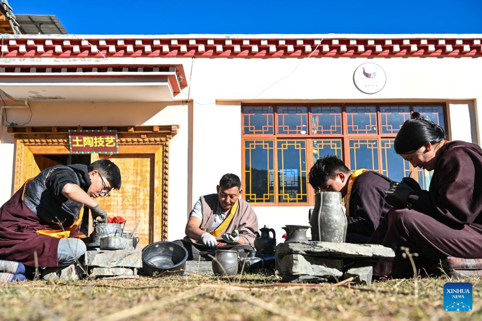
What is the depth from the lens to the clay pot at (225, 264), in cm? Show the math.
Edges: (211, 262), (238, 262)
Real size parallel to the image plane ≈ 26.8 cm
Size in pixels = 238 - 211 = 27 px
Focal length ≈ 430 px
Depth = focal length × real size / size in pixels = 430 × 26.8 / 27 = 426.8 cm
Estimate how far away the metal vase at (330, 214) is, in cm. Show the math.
Edges: (328, 191), (328, 242)
Real size parallel to the image plane ≈ 36.0 cm
Size in pixels = 242 - 191 = 51 px
Depth = focal length × real size / size in pixels = 430 × 36.0 / 51 = 303.5 cm
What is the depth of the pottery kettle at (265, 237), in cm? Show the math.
Edges: (264, 225), (264, 252)
Real size parallel to the image plane ≈ 30.6 cm
Size in pixels = 252 - 225 = 27 px
Depth = focal length × real size / size in pixels = 430 × 30.6 / 27 = 487.3 cm
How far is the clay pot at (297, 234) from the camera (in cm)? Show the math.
Edges: (282, 227), (310, 227)
Real size parallel to the image plane ≈ 20.8 cm
Size in pixels = 310 - 282 = 28 px
Depth = focal length × real size / size in pixels = 430 × 20.8 / 28 = 319.4 cm
